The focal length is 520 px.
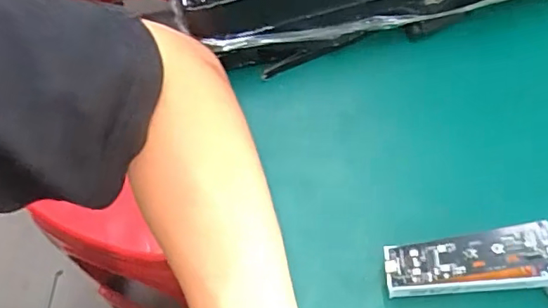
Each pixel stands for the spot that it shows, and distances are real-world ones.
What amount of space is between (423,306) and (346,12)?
0.693 ft

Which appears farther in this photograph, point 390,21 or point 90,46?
point 390,21

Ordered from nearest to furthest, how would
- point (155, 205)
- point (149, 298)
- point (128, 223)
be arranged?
point (155, 205)
point (128, 223)
point (149, 298)

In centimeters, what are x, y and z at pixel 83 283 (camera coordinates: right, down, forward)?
(-39.8, 27.3, 116.8)

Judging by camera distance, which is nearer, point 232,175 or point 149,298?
point 232,175

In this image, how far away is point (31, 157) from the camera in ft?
0.824

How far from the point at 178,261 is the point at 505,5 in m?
0.316

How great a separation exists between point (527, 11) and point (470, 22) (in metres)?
0.052

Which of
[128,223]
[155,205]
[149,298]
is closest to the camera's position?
[155,205]

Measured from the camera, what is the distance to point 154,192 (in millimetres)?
312

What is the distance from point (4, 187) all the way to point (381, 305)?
21.9 centimetres

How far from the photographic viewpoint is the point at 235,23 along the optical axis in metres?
0.371

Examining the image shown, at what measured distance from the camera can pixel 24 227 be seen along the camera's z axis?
112.3 centimetres

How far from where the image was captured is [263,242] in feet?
1.012

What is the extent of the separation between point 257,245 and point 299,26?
164 mm

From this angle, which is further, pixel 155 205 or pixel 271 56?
pixel 271 56

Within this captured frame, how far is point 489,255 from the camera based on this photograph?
0.906 feet

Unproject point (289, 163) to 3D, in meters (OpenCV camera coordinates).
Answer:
(0.012, 0.007, 0.376)

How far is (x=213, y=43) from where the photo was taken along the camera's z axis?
14.78 inches

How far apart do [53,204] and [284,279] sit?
462 millimetres

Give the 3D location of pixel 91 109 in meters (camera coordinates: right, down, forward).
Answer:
(-0.090, -0.022, 0.273)

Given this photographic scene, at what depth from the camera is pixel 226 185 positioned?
31.3 cm

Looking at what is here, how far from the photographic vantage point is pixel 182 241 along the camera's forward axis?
12.06 inches
